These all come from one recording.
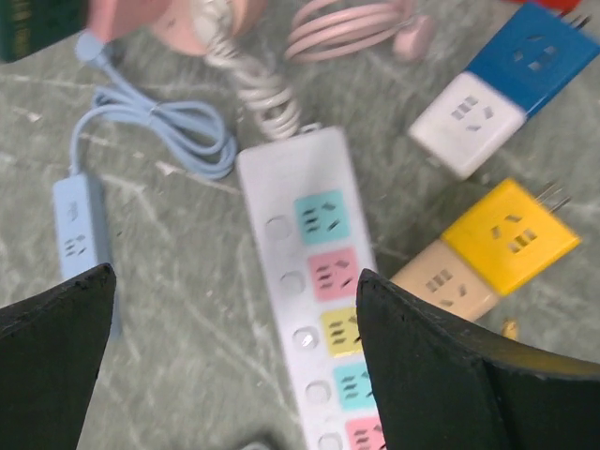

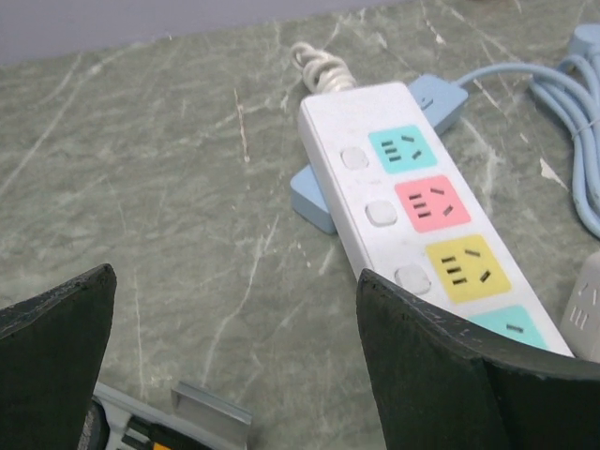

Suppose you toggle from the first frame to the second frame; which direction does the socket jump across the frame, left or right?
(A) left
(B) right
B
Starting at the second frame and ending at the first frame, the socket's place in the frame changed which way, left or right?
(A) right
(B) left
B
